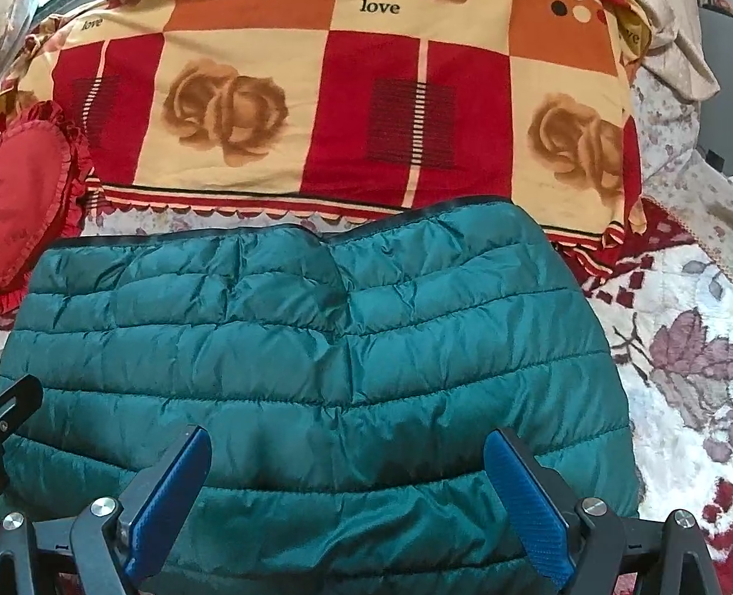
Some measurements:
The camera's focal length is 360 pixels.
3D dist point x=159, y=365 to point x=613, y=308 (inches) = 18.2
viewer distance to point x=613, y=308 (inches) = 14.6
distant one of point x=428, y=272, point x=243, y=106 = point x=243, y=106
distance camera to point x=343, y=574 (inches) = 4.8
